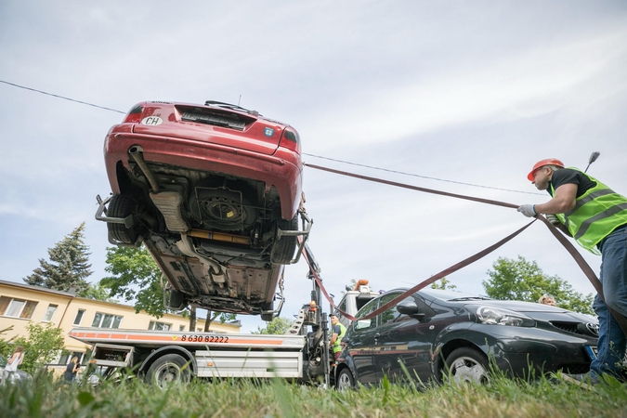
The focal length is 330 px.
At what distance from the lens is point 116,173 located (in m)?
3.15

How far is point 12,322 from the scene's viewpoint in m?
24.9

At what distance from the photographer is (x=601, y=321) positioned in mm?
2773

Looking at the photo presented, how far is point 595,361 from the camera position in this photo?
2.60 meters

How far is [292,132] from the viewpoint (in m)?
3.28

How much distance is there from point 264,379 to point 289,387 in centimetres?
20

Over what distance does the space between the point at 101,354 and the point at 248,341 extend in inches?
92.2

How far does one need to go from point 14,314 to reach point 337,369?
31.4m

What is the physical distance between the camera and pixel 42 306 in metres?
26.8

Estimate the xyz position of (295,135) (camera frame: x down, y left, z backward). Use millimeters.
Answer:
(-729, 174, -3301)

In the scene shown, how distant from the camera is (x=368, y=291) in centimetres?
945

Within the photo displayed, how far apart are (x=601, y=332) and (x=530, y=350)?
557 millimetres

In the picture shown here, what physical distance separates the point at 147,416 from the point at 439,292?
3.82 metres

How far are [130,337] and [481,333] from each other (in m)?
5.17

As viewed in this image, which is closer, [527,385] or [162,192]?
[527,385]

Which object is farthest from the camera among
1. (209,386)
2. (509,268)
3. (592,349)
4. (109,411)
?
(509,268)

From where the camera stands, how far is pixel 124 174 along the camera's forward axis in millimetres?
3336

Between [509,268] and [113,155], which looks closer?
[113,155]

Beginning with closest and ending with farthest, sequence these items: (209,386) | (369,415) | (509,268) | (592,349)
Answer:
1. (369,415)
2. (209,386)
3. (592,349)
4. (509,268)

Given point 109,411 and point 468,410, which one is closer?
point 109,411

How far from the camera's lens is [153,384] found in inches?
66.4

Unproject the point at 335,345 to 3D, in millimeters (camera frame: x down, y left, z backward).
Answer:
(2809, -460, -6898)

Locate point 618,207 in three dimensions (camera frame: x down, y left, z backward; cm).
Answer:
(-1, -238, -261)
